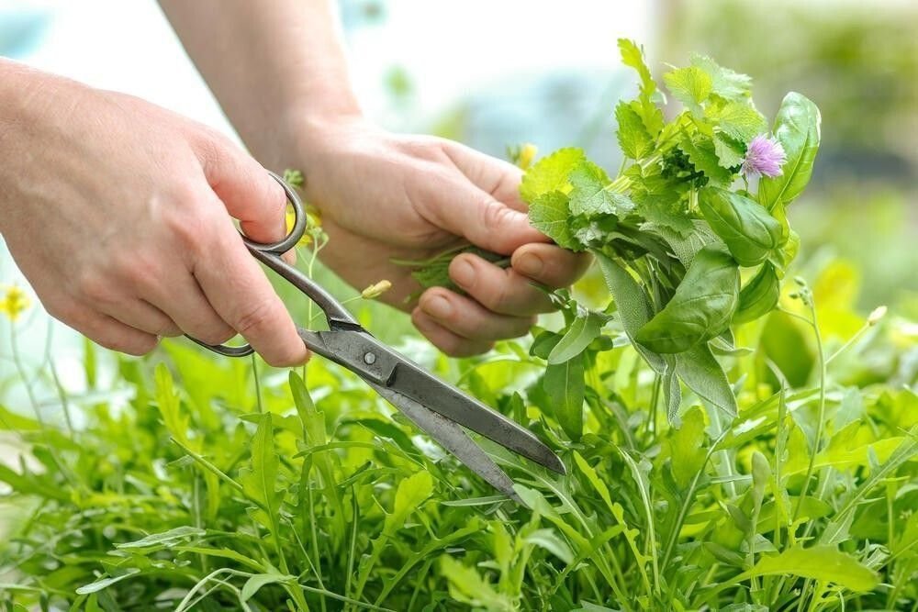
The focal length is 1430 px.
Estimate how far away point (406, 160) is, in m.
0.779
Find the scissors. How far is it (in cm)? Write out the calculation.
Position in the image: (398, 373)
Edges: (244, 241), (564, 472)
Apparent size = sqrt((564 - 244)^2 + (472 - 241)^2) = 395 px
Physical size: about 17.5 cm
Depth = focal length * physical size / apparent size = 1430 * 17.5 / 395 = 63.4 cm
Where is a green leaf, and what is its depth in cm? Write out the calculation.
Position in the image: (815, 567)
Edges: (736, 576), (876, 574)
Apparent size = sqrt((876 - 736)^2 + (576 - 574)^2) = 140 px
Physical size: about 5.3 cm
Depth = focal length * physical size / apparent size = 1430 * 5.3 / 140 = 54.1 cm
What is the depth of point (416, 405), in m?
0.637
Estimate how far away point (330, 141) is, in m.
0.810
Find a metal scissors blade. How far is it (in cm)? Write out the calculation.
Position in the image: (426, 390)
Edges: (301, 329), (565, 469)
Apparent size = sqrt((565 - 301)^2 + (469 - 329)^2) = 299 px
Physical size: about 13.3 cm
Depth = focal length * physical size / apparent size = 1430 * 13.3 / 299 = 63.6 cm
